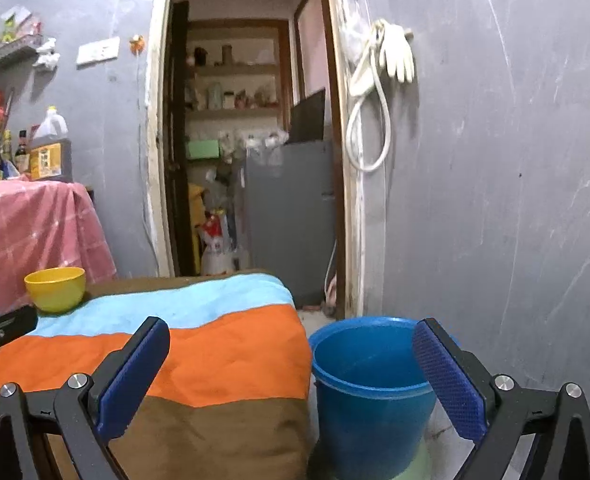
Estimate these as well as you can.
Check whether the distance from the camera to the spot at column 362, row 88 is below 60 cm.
no
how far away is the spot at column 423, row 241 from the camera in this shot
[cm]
87.0 cm
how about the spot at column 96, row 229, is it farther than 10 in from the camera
yes
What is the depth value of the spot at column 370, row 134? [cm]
100.9 cm
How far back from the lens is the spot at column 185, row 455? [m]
0.189 m
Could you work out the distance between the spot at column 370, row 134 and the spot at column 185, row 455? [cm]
107.5 cm
